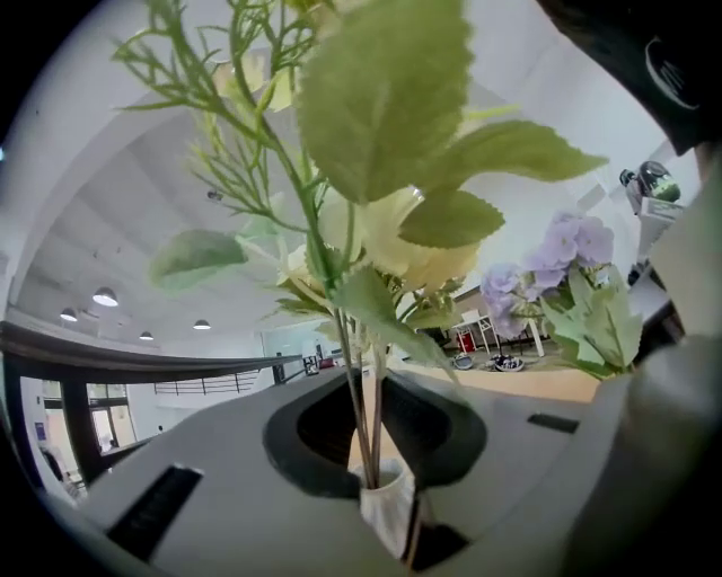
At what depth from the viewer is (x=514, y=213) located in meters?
2.176
